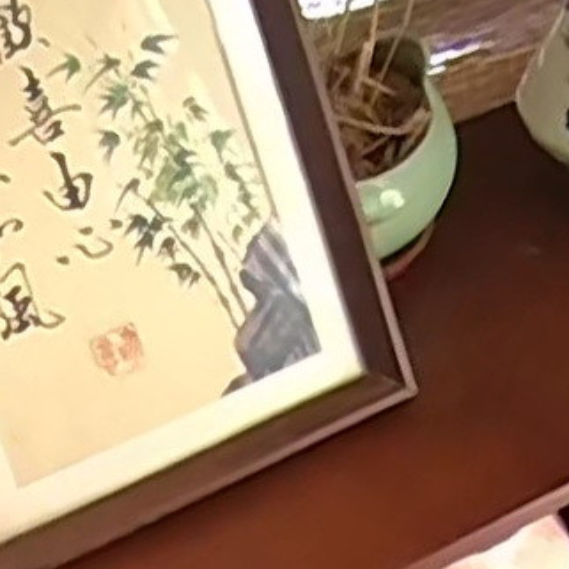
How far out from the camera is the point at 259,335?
560 millimetres

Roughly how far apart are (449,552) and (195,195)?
0.645 feet

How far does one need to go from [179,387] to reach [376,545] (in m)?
0.115

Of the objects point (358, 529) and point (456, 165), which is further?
point (456, 165)

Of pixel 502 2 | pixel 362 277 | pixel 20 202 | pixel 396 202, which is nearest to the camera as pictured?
pixel 20 202

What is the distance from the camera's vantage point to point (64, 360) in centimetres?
52.5

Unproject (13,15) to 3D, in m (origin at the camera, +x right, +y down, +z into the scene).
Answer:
(-0.118, -0.117, 0.500)

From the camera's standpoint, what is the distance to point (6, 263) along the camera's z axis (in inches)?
20.06

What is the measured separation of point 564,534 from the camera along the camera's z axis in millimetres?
602

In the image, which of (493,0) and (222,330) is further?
(493,0)

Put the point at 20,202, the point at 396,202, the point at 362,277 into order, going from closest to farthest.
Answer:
the point at 20,202 → the point at 362,277 → the point at 396,202

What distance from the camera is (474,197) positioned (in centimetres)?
67.9

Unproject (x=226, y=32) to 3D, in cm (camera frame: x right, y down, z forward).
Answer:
(-2.8, -11.9, 54.4)

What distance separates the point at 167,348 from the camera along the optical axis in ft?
1.780

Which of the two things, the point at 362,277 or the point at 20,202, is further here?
the point at 362,277

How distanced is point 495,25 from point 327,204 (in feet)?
1.179

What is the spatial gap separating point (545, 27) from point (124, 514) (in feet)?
1.761

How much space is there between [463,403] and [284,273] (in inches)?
4.92

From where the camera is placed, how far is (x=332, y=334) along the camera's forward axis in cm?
57.3

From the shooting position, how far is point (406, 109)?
660 mm

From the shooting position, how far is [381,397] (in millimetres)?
575

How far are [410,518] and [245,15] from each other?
9.69 inches

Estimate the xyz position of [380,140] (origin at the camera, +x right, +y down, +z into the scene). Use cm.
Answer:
(5.2, -7.8, 62.8)
